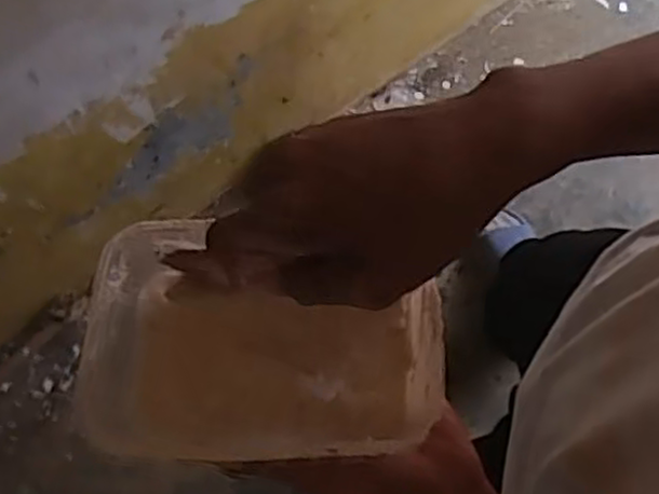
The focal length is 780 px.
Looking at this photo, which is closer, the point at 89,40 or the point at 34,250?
the point at 89,40

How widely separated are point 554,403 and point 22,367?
1.14 m

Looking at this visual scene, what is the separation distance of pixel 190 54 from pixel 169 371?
2.385 ft

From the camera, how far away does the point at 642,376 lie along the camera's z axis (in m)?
0.39

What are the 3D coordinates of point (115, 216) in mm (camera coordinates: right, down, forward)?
(-364, -52, 1316)

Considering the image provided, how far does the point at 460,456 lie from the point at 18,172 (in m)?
0.82

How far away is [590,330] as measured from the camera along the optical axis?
0.47 metres

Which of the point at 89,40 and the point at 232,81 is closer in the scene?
the point at 89,40

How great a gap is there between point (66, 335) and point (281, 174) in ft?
3.87

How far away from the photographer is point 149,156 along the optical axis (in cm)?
125.1

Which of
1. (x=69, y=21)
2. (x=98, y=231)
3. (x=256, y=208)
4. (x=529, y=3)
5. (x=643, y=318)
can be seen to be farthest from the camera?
(x=529, y=3)

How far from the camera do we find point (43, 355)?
1.39m

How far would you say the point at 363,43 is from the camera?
134.6cm

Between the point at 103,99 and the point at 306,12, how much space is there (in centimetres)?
35.2

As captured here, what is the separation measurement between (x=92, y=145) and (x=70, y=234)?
239 mm

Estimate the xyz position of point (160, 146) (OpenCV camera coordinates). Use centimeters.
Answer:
(-27.3, -16.3, 125.4)

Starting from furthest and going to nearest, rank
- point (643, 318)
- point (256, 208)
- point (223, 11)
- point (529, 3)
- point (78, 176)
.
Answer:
point (529, 3), point (78, 176), point (223, 11), point (643, 318), point (256, 208)

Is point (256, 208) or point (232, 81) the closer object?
point (256, 208)

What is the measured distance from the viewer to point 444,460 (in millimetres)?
398

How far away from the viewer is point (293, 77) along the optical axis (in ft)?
4.36

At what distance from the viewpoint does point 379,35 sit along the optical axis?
53.24 inches

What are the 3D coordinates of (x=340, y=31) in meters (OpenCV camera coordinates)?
(0.019, -0.355, 1.281)

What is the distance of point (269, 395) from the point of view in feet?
1.39
